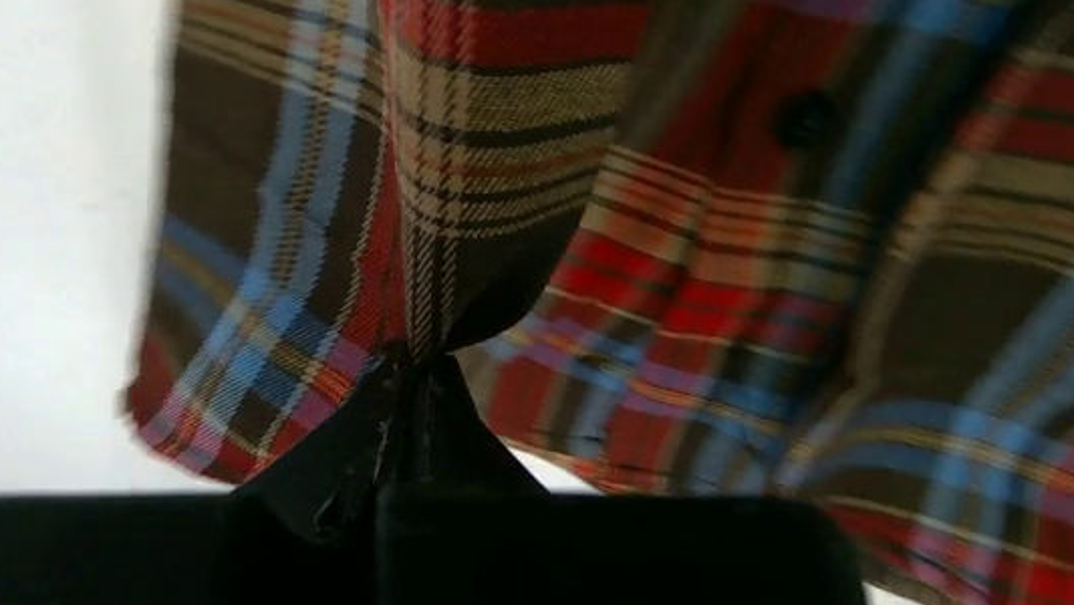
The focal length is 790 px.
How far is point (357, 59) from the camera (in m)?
0.191
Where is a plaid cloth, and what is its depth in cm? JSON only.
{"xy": [688, 93], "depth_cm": 17.2}
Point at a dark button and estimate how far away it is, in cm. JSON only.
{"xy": [804, 122], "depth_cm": 17.2}
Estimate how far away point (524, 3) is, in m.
0.106
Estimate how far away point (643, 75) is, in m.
0.172
